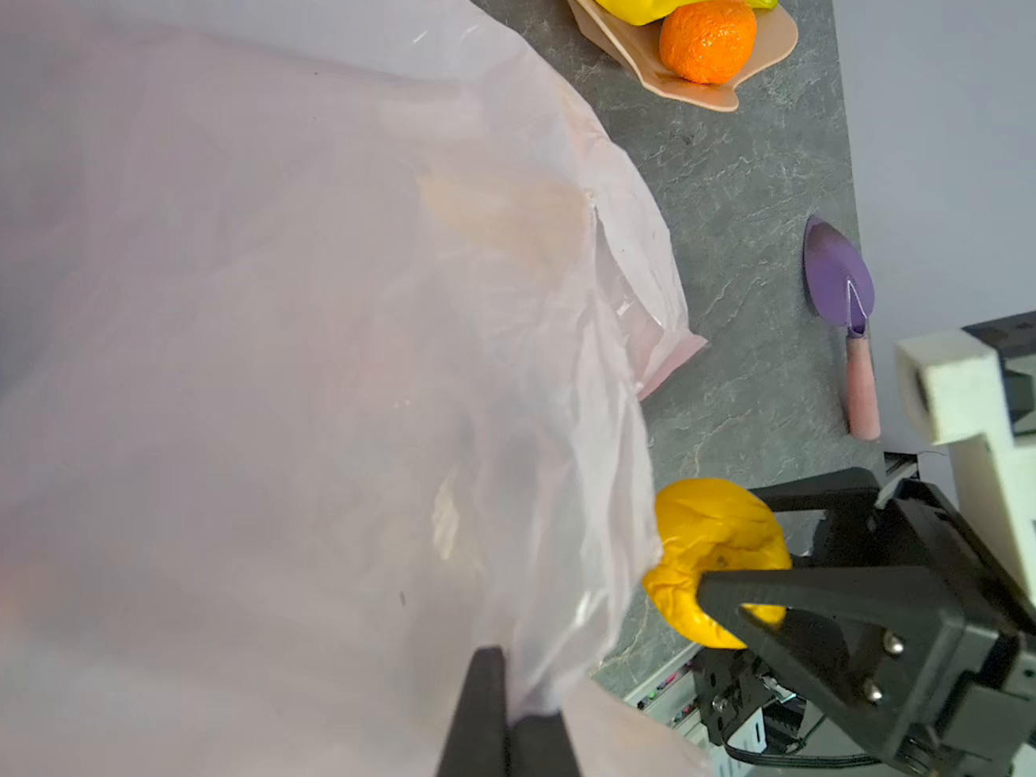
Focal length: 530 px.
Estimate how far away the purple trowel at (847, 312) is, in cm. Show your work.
True size ≈ 20.2 cm
Endpoints: (819, 217), (879, 419)
Size in the image = √((879 - 819)² + (419 - 217)²) = 211 px
Depth = focal length · true size / size in the image = 530 · 20.2 / 211 = 50.7 cm
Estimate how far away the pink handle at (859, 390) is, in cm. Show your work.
True size ≈ 10.0 cm
Endpoints: (853, 337), (866, 440)
Size in the image = √((866 - 853)² + (440 - 337)²) = 104 px
Depth = focal length · true size / size in the image = 530 · 10.0 / 104 = 51.0 cm
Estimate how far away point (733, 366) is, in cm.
45.4
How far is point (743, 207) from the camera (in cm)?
46.6
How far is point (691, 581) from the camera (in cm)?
21.7
